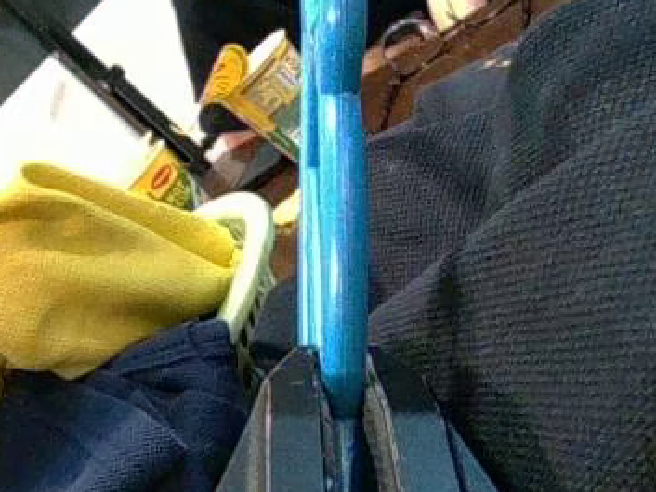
- the depth at the surface at [140, 375]? Tell me briefly.
- I'd estimate 225 millimeters.
- Which is the more faraway one, the surface at [236, 297] or the surface at [484, 329]? Tell me briefly.
- The surface at [236, 297], by depth.
- Looking at this photo, what's the depth of the surface at [495, 314]? Tell me briefly.
- It's about 106 millimeters away.
